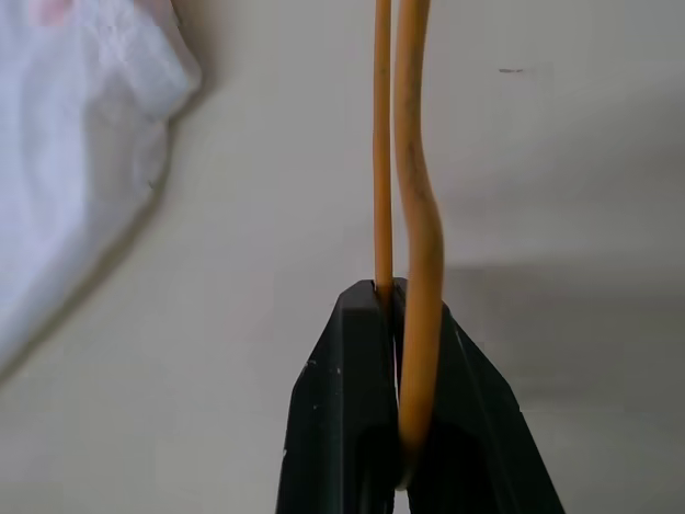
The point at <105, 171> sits eighteen centimetres from the camera.
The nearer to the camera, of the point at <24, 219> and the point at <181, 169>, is the point at <181, 169>.
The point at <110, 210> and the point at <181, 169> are four centimetres apart.
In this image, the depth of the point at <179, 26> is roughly eighteen centimetres.
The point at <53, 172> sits twenty centimetres from the camera.
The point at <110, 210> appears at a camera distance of eighteen centimetres.
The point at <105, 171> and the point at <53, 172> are three centimetres apart.
